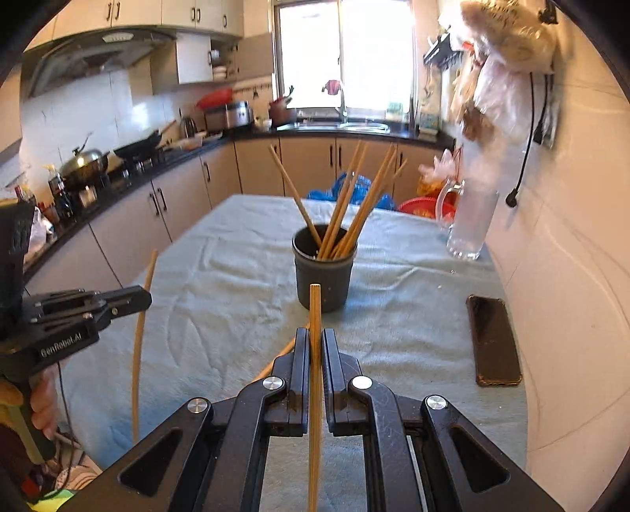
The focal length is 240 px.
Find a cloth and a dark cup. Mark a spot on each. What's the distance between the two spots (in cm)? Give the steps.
Cloth: at (226, 308), depth: about 35.0 cm
Dark cup: at (331, 276), depth: about 29.1 cm
Difference in the image plane: about 16.1 cm
Depth difference = 35.0 - 29.1 = 5.9 cm
Straight-line distance = sqrt(difference in the image plane^2 + depth difference^2) = sqrt(16.1^2 + 5.9^2) = 17.1 cm
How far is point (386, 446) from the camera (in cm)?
4.9
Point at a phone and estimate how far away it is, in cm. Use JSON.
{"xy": [497, 365], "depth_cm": 23.9}
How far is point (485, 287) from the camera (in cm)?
35.9
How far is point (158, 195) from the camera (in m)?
0.989
